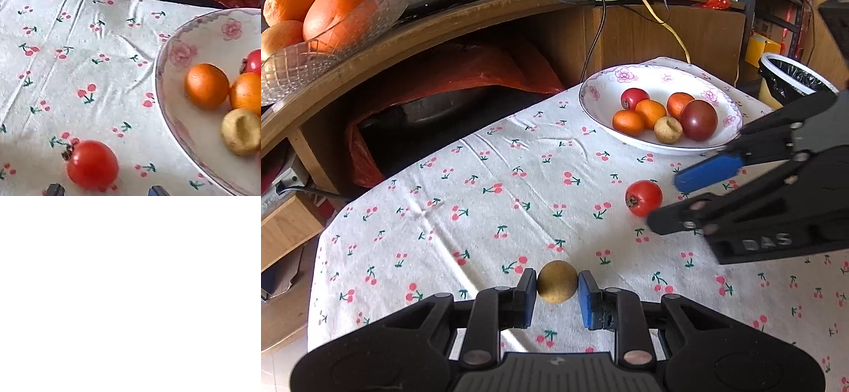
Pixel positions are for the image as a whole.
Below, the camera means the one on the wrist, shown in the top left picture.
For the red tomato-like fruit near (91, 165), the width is 2.9 cm.
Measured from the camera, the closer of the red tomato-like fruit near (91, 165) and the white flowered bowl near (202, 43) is the red tomato-like fruit.
